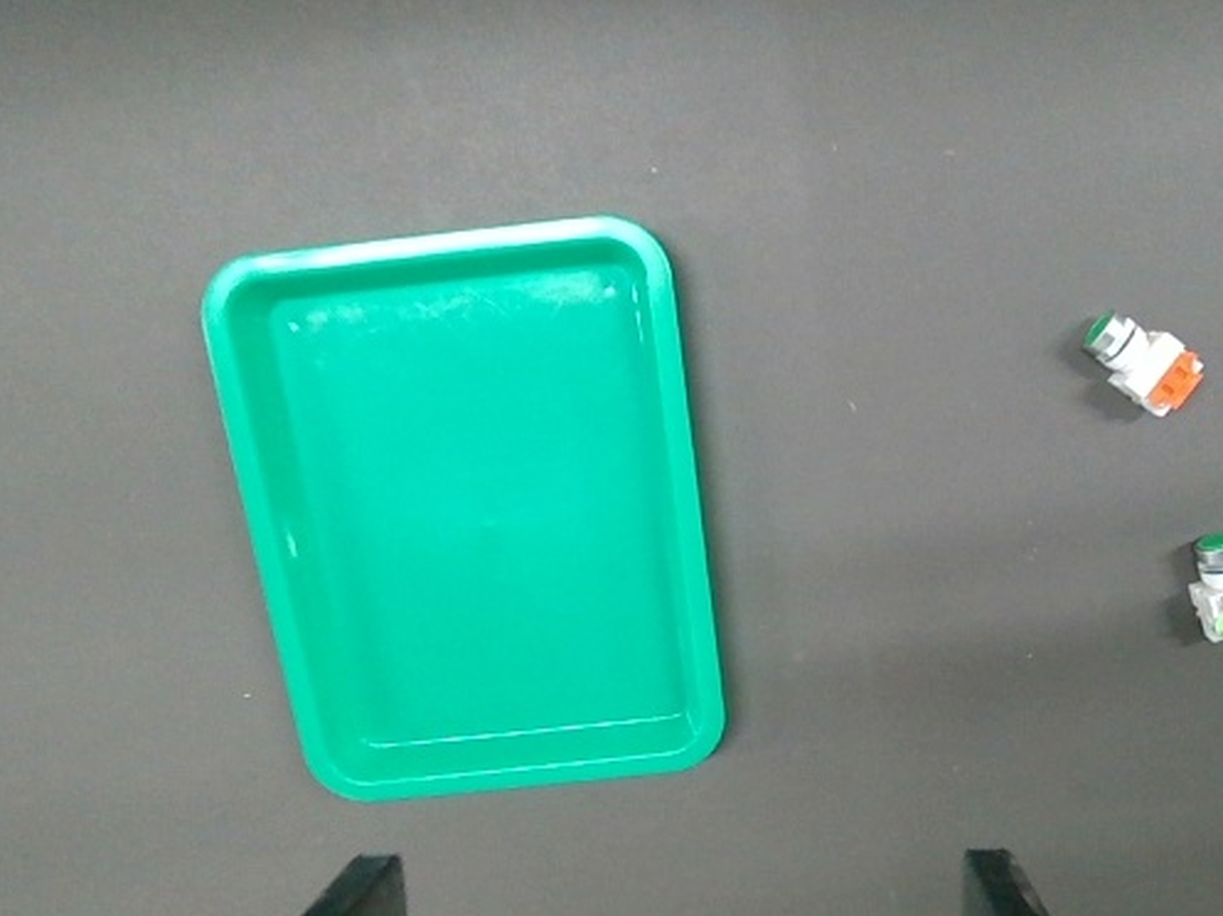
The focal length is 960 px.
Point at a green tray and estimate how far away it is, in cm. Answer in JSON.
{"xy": [454, 407], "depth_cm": 56.7}
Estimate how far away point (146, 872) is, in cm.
64.2
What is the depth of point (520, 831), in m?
0.64
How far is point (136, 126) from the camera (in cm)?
53.0
